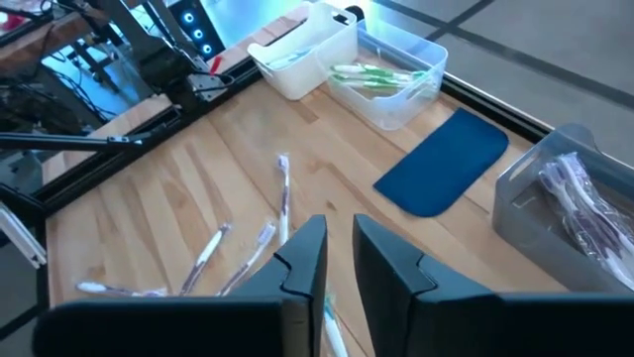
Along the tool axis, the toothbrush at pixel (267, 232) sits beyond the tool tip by 31.8 cm.
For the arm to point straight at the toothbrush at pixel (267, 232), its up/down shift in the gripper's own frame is 18.9 cm down.
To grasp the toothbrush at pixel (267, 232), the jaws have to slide left.
